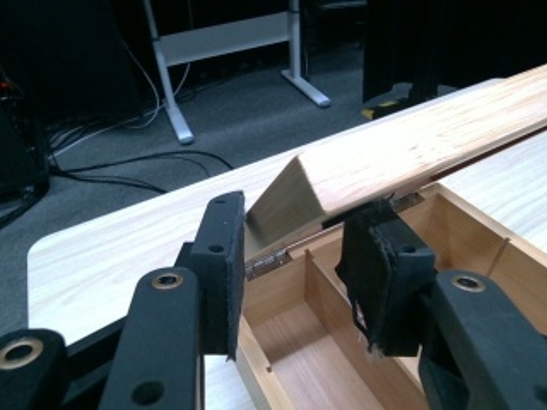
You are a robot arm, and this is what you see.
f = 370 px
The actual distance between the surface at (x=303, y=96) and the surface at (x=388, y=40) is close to 0.62 m.
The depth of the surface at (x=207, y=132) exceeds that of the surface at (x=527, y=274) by 1.60 m.
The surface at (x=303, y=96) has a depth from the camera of 2.12 m.
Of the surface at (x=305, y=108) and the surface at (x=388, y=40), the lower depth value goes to the surface at (x=388, y=40).
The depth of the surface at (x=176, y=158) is 1.72 m.
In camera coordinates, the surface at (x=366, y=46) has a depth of 1.64 m.
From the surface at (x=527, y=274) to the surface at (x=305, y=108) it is 1.82 m.
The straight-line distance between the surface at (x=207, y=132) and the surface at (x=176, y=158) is 0.25 m.
